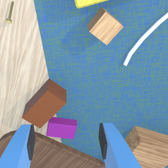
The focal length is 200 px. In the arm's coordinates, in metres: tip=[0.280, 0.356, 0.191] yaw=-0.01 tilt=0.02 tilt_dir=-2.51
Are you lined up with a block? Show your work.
Block: at (45, 103)
Where the gripper would land: (66, 52)
Offset right in the picture ≈ -0.029 m
Offset up in the picture ≈ -0.058 m
Picture right, in the arm's axes = (cos(yaw), sin(yaw)) = (cos(-0.01), sin(-0.01)) = (1.000, -0.010)
Picture up, in the arm's axes = (-sin(yaw), cos(yaw)) = (0.010, 1.000)
Move = offset right × picture right + offset up × picture up = -0.029 × (1.000, -0.010) + (-0.058) × (0.010, 1.000) = (-0.030, -0.058) m
Target = tip + move = (0.280, 0.356) + (-0.030, -0.058) = (0.250, 0.298) m
Distance to move = √((-0.030)² + (-0.058)²) = 0.065 m
Lined up (within 0.02 m)? 0.065 ≥ 0.02, so no
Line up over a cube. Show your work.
Cube: at (104, 26)
Where the gripper would land: (66, 52)
Offset right in the picture ≈ 0.041 m
Offset up in the picture ≈ 0.040 m
Picture right, in the arm's axes = (cos(yaw), sin(yaw)) = (cos(-0.01), sin(-0.01)) = (1.000, -0.010)
Picture up, in the arm's axes = (-sin(yaw), cos(yaw)) = (0.010, 1.000)
Move = offset right × picture right + offset up × picture up = 0.041 × (1.000, -0.010) + 0.040 × (0.010, 1.000) = (0.041, 0.040) m
Target = tip + move = (0.280, 0.356) + (0.041, 0.040) = (0.321, 0.396) m
Distance to move = √(0.041² + 0.040²) = 0.057 m
Lined up before the move (within 0.02 m)? 0.057 ≥ 0.02, so no
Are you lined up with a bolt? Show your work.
Bolt: at (9, 19)
Where the gripper would land: (66, 52)
Offset right in the picture ≈ -0.066 m
Offset up in the picture ≈ 0.044 m
Picture right, in the arm's axes = (cos(yaw), sin(yaw)) = (cos(-0.01), sin(-0.01)) = (1.000, -0.010)
Picture up, in the arm's axes = (-sin(yaw), cos(yaw)) = (0.010, 1.000)
Move = offset right × picture right + offset up × picture up = -0.066 × (1.000, -0.010) + 0.044 × (0.010, 1.000) = (-0.066, 0.045) m
Target = tip + move = (0.280, 0.356) + (-0.066, 0.045) = (0.214, 0.401) m
Distance to move = √((-0.066)² + 0.045²) = 0.080 m
Lined up (within 0.02 m)? 0.080 ≥ 0.02, so no
